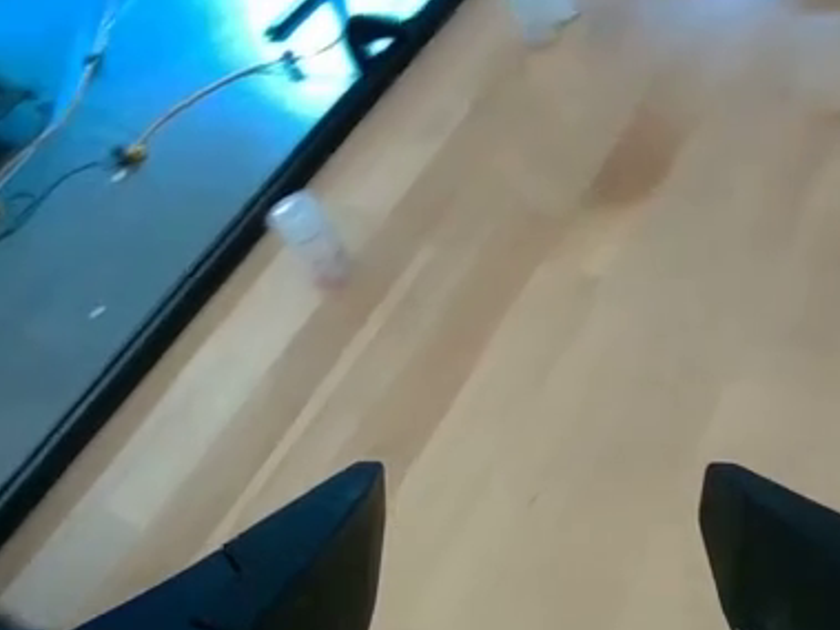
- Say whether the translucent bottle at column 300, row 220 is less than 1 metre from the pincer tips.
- Yep.
